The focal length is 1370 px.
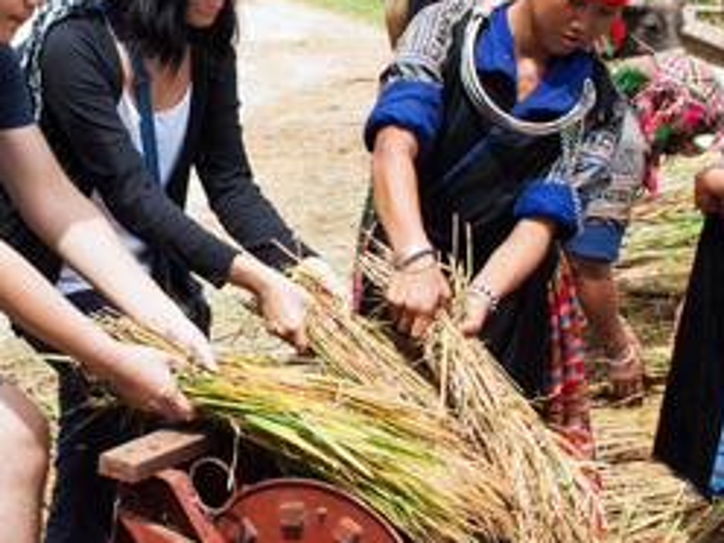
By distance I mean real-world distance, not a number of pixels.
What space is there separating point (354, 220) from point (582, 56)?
4142mm

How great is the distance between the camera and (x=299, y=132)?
991 centimetres

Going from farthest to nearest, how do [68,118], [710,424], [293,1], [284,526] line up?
1. [293,1]
2. [710,424]
3. [68,118]
4. [284,526]

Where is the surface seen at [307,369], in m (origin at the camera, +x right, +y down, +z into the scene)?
(-0.10, 0.18, 2.59)

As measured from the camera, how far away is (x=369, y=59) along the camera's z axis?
44.2ft

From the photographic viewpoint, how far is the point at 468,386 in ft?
8.58

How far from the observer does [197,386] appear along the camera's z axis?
2.38 meters

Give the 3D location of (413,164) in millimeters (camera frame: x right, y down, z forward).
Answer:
(105, -235, 3099)

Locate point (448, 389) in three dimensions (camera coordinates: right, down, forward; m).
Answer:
(0.16, 0.22, 2.64)

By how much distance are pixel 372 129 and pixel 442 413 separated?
2.74ft

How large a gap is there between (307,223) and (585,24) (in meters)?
4.23

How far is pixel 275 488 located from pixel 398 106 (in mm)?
1051

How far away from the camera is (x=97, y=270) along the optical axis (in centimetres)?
255

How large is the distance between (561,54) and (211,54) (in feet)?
2.50

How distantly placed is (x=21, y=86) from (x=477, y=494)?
111 centimetres

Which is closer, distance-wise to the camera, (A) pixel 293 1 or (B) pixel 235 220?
(B) pixel 235 220

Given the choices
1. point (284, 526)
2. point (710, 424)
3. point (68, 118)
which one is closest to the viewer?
point (284, 526)

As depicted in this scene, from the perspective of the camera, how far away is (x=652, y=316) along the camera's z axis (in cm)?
536

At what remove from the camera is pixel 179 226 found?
9.09 feet

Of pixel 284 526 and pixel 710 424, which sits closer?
pixel 284 526

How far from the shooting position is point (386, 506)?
7.58 ft

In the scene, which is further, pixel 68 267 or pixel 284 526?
pixel 68 267

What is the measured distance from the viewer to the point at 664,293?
5.32 m
